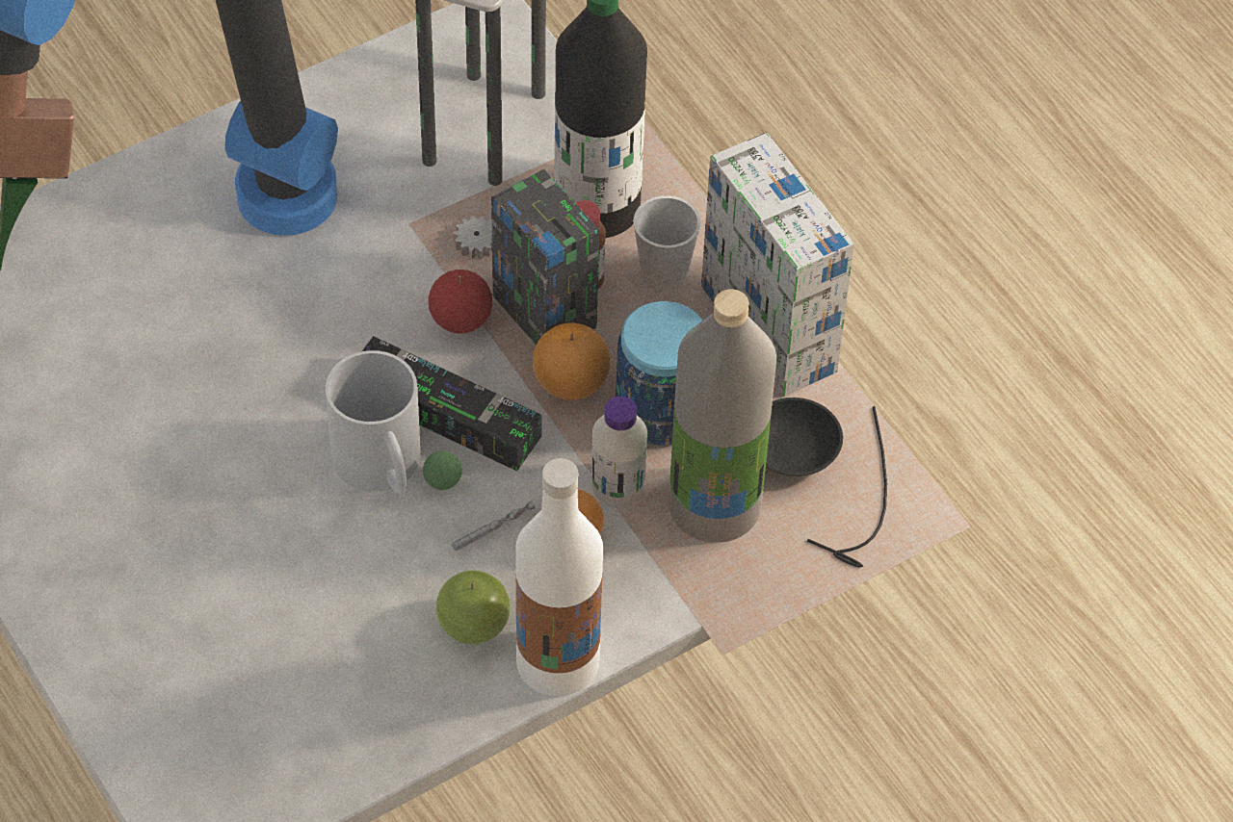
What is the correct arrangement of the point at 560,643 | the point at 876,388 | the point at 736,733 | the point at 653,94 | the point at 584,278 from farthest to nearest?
the point at 653,94 > the point at 876,388 > the point at 736,733 > the point at 584,278 > the point at 560,643

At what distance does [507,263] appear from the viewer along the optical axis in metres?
3.076

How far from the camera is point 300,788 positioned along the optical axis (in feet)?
9.261

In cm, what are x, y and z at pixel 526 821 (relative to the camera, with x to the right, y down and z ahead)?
(-10.1, 45.9, 354.9)

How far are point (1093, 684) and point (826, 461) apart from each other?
2.559 feet

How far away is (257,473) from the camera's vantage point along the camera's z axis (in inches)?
118.97

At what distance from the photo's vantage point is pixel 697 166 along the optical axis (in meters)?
4.117

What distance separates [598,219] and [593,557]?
0.467m

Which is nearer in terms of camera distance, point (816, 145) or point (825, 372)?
point (825, 372)

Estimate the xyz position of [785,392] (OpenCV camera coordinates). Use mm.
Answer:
(164, -18, 3082)

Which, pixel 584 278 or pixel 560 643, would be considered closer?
pixel 560 643

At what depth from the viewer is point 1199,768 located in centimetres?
360.7

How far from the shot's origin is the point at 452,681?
2891 mm

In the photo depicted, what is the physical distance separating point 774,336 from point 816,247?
133mm

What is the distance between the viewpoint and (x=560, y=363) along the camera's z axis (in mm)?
3029

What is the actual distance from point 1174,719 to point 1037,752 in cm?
16.7

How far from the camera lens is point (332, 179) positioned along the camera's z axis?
319.3 centimetres
